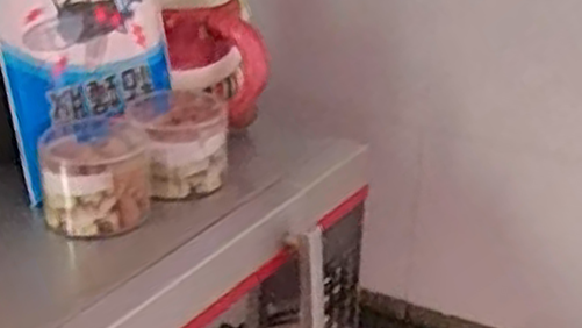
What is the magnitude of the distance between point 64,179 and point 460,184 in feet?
1.588

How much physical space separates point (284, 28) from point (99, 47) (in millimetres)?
351

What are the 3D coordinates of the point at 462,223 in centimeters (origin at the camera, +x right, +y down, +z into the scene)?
(18.3, 6.4, 97.5)

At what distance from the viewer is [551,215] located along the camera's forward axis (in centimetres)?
95.1

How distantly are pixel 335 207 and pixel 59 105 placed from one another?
0.778ft

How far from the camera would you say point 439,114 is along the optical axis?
95.0 centimetres

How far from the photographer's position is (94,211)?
2.027 feet

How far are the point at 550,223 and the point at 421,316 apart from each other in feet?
0.566

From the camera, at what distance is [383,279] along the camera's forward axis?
1002 mm

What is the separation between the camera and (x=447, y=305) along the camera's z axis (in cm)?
99.1

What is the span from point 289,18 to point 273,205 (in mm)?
367

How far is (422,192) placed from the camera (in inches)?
38.29

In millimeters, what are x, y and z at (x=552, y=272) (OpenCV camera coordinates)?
(272, 113, 958)

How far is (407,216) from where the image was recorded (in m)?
0.982

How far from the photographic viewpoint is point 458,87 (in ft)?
3.091

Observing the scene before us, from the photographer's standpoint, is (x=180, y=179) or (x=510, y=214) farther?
(x=510, y=214)

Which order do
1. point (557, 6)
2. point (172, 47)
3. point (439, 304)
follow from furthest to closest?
point (439, 304) → point (557, 6) → point (172, 47)

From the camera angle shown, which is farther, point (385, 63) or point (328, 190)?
point (385, 63)

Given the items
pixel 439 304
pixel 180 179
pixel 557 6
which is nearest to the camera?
pixel 180 179

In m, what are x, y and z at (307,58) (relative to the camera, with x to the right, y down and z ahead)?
(0.018, -0.114, 0.993)

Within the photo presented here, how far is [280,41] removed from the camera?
3.292 ft

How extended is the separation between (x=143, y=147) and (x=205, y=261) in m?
0.098
